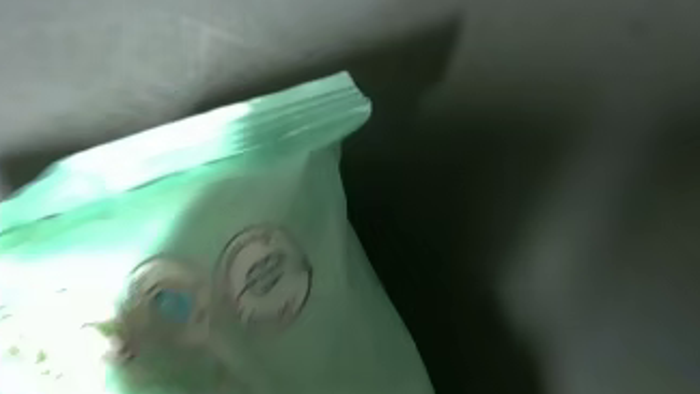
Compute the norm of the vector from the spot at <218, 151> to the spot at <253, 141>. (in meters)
0.005

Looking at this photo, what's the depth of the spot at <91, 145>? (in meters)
0.131

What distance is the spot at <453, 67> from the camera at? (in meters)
0.118

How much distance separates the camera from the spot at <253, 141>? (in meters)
0.105

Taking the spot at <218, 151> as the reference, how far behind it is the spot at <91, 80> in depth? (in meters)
0.023

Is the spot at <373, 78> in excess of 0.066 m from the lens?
Yes.

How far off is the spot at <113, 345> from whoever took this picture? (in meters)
0.105

